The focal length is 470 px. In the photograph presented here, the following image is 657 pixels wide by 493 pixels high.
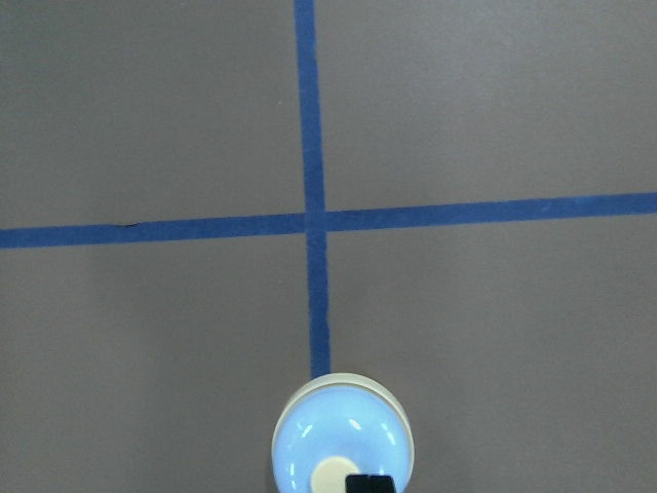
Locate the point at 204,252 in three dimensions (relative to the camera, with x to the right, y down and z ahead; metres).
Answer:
(-0.061, 0.004, 0.234)

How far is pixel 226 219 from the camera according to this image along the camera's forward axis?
232 mm

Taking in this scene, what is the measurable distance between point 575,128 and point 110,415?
26.5cm

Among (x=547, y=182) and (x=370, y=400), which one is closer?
(x=370, y=400)

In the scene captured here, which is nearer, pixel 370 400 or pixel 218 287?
pixel 370 400

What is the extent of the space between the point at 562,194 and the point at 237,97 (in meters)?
0.163

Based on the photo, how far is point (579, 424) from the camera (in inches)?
8.70

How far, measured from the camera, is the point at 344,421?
190mm

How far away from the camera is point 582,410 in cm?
22.1

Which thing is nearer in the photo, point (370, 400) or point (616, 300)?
point (370, 400)

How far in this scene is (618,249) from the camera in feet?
0.729

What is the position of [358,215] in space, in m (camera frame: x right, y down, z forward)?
(0.015, -0.014, 0.229)

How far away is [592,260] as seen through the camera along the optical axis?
223 millimetres

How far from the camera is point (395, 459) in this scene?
0.190m

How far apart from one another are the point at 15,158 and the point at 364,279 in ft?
0.613

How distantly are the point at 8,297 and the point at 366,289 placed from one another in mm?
180

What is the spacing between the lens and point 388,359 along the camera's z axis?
0.227 meters

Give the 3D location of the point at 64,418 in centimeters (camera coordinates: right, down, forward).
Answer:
(-13.1, 8.6, 23.4)

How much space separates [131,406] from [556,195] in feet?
0.753

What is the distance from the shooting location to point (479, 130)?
227mm

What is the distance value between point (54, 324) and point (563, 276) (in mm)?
249
